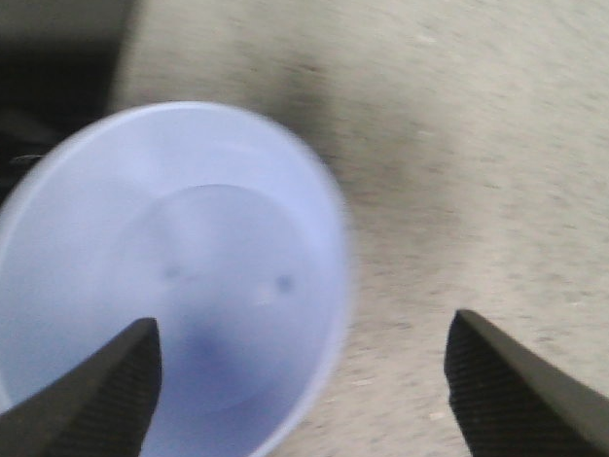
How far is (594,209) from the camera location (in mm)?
236

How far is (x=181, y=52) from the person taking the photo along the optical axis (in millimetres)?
294

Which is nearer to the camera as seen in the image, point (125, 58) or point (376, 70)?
point (376, 70)

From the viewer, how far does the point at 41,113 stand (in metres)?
0.29

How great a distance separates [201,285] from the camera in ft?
0.80

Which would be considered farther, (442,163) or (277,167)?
(442,163)

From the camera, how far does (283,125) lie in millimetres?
271

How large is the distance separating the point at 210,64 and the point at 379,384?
0.676 ft

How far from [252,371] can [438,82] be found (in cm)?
18.3

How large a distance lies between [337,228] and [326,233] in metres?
0.01

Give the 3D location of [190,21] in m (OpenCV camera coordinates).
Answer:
(-0.072, -0.130, 0.299)

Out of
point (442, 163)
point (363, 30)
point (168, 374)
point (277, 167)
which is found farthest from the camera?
point (363, 30)

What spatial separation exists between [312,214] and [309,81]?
11.1cm

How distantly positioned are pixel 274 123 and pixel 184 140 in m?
0.07

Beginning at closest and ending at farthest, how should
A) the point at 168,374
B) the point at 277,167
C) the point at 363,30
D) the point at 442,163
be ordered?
the point at 277,167, the point at 168,374, the point at 442,163, the point at 363,30

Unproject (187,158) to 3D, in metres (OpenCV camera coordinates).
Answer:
(-0.055, -0.033, 0.225)

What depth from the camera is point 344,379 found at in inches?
9.28

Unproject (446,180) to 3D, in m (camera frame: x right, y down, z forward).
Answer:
(0.075, -0.025, 0.250)

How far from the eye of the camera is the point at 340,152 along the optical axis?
0.860 ft

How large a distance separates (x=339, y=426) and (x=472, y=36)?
0.723 ft

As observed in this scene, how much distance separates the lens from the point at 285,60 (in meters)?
0.28

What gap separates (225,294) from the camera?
0.24 m

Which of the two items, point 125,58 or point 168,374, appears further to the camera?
point 125,58
